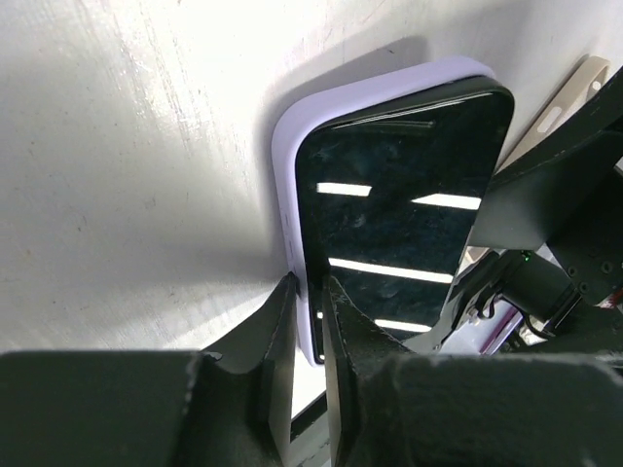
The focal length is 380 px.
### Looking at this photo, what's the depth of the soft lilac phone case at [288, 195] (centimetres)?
11.2cm

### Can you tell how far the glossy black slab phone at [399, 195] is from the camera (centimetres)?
12.2cm

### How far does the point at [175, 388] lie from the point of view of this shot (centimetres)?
3.2cm

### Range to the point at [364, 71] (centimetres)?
11.3cm

